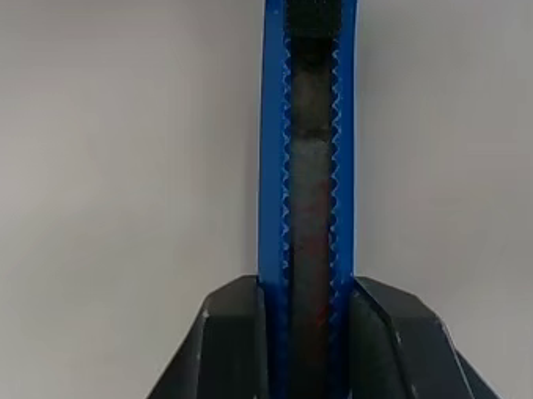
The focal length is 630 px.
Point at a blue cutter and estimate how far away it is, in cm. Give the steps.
Pixel: (305, 176)
Opposite edges: (258, 217), (352, 219)
Size in the image = √((352 − 258)² + (219 − 217)²) = 94 px
Real size ≈ 1.4 cm
Depth = focal length × real size / size in the image = 630 × 1.4 / 94 = 9.4 cm
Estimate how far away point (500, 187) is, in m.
0.11
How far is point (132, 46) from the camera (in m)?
0.10
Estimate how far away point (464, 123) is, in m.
0.11
